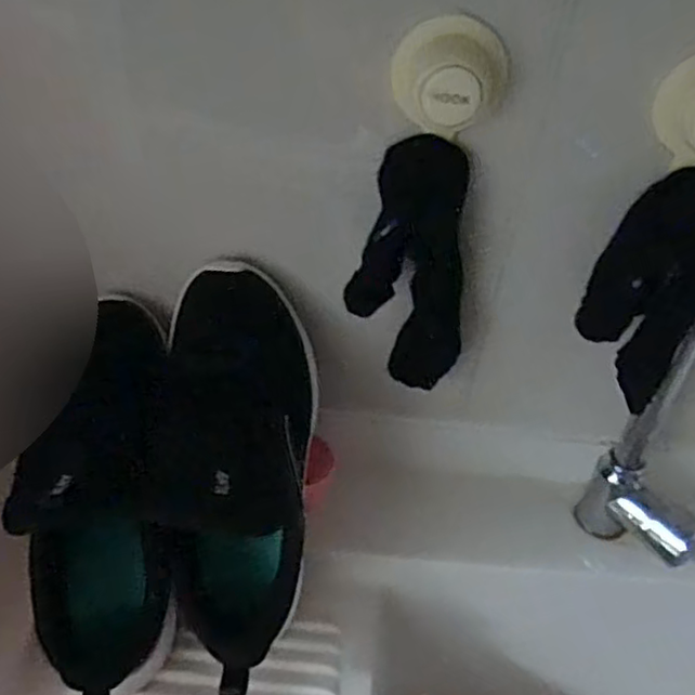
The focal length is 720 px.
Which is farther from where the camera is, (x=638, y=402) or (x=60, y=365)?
(x=60, y=365)

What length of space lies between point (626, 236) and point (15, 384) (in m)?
0.513

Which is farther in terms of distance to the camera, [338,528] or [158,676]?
[338,528]

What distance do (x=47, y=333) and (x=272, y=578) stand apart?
1.054ft

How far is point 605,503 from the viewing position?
0.603 metres

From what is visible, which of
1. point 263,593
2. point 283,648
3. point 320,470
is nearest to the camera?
point 263,593

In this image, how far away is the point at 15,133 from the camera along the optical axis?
24.69 inches

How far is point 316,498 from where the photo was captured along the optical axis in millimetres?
597

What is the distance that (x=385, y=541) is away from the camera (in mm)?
612

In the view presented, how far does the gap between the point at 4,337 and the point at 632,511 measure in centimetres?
55.9

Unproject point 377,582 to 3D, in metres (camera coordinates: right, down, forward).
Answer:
(0.026, 0.201, 0.609)

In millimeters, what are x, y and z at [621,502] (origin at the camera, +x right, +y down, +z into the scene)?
(228, 129, 592)

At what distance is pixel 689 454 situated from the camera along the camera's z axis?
66.2cm

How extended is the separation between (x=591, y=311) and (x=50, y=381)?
0.460m

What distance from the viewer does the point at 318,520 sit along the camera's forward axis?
0.599 metres

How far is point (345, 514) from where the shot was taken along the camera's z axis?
1.987ft

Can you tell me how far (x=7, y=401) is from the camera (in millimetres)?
630

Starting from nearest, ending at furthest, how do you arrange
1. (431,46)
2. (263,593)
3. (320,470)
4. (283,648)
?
(431,46), (263,593), (283,648), (320,470)

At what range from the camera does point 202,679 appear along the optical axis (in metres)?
0.518

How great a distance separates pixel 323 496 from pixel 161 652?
17.0 cm

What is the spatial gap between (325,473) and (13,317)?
12.20 inches

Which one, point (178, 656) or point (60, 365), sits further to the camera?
point (60, 365)

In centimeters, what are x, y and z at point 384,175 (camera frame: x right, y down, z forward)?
(2.4, -11.1, 46.5)
